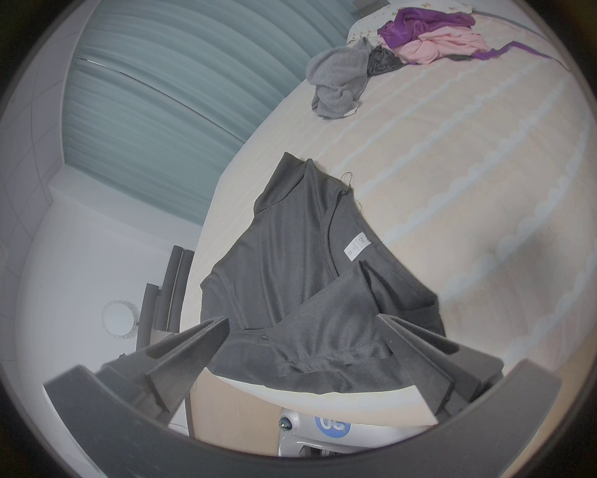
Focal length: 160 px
(1) Along the viewing direction, how far away is the point at (404, 276)?
Solution: Approx. 0.134 m
(2) So is the point at (152, 270) further from the camera than 3 m, would you say? Answer yes or no.
Solution: No
(3) Which sits further from the lens, the point at (267, 264) or the point at (372, 168)?
Solution: The point at (267, 264)
(4) the depth at the point at (224, 138)?
Solution: Approx. 1.365 m
(5) Using depth, how far is the point at (379, 245) from the point at (372, 168)?
Solution: Approx. 0.117 m
